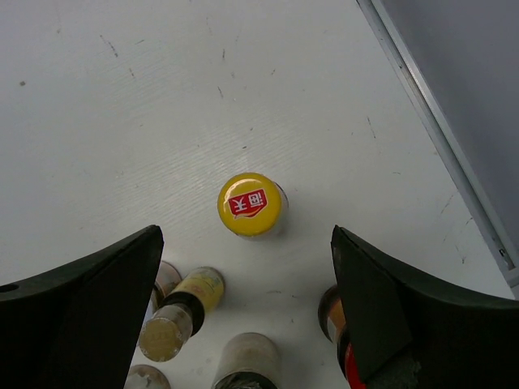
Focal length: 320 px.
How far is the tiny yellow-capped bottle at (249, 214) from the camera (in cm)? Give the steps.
Actual size ≈ 3.3 cm
Edges: (242, 236), (262, 175)
Size in the image = √((262 − 242)² + (236 − 175)²) = 64 px
Distance = focal length × actual size / size in the image = 320 × 3.3 / 64 = 16.5 cm
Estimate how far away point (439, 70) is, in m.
0.372
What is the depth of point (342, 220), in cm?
34.8
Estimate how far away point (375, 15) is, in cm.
38.2
